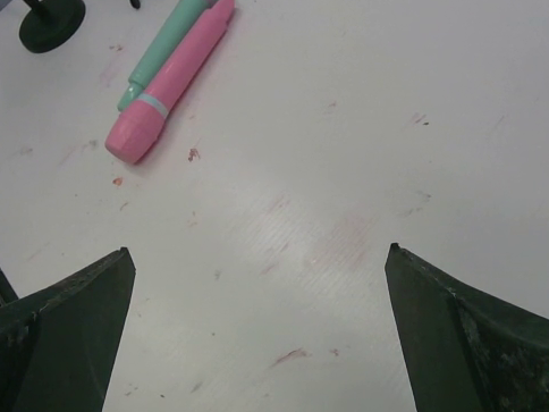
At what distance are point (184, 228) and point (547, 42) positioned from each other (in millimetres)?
375

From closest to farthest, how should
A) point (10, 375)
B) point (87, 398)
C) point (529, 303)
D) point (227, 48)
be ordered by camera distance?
point (10, 375), point (87, 398), point (529, 303), point (227, 48)

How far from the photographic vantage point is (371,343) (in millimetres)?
336

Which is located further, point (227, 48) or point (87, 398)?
point (227, 48)

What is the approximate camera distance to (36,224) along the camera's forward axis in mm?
505

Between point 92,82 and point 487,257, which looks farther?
point 92,82

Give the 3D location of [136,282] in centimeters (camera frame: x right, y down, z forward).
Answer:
(-13.2, 7.3, 42.8)

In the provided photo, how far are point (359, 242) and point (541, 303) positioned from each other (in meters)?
0.14

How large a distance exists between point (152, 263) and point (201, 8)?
0.31 metres

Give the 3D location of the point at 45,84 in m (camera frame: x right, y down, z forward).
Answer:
(-0.316, -0.168, 0.611)

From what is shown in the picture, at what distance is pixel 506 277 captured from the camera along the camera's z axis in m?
0.32

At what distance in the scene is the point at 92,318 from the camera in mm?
117

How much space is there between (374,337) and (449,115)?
205 mm

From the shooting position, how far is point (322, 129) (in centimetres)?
43.1

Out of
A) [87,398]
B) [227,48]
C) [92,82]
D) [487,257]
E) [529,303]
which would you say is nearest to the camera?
[87,398]

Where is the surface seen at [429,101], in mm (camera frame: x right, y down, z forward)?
(142, -96, 405)

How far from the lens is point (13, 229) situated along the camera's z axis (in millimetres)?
514

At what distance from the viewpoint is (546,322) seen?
0.08 metres

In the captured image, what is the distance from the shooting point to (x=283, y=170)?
426 mm

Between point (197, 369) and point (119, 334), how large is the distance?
255 mm

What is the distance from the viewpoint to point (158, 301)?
412 millimetres

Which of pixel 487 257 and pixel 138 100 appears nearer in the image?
pixel 487 257

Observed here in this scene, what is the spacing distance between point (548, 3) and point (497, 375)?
0.45m
